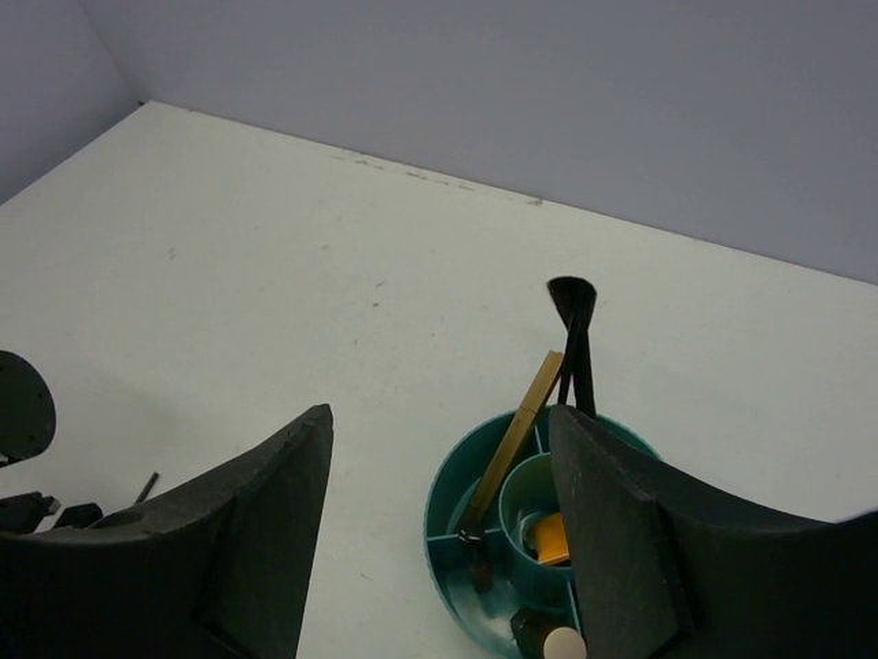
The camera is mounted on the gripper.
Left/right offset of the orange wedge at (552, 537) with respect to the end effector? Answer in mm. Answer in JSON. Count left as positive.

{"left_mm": -57}

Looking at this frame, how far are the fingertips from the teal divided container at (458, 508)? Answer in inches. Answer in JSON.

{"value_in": 8.7}

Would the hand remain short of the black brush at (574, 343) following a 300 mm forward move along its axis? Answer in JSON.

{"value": false}

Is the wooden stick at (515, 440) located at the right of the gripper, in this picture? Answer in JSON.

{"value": true}

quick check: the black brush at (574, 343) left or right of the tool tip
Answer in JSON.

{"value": "right"}

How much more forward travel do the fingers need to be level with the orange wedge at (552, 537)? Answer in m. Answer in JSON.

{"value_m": 0.024}

